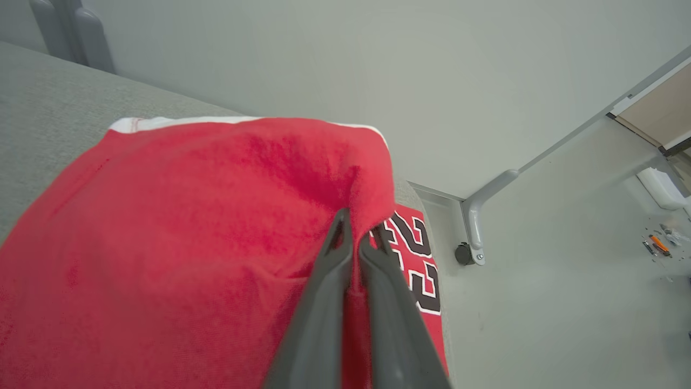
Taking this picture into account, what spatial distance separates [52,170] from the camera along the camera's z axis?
0.165m

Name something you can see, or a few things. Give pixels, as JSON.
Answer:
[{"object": "grey bracket", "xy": [474, 216]}, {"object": "garment", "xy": [178, 226]}]

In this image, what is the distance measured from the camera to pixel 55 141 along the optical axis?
17.6 centimetres

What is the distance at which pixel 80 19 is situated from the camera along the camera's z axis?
1.226ft
